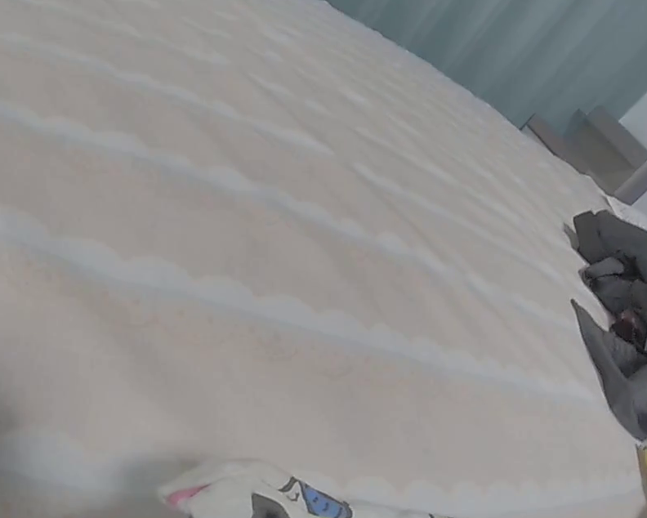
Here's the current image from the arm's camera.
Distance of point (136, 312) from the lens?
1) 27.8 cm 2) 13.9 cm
2)
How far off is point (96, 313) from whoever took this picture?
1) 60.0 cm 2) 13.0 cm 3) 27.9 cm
2)
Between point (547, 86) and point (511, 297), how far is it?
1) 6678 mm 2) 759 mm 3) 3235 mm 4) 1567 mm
4)
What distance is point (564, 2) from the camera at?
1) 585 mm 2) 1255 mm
2)
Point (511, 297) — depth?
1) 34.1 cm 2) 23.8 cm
1)
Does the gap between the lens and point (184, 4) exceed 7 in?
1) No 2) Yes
2)
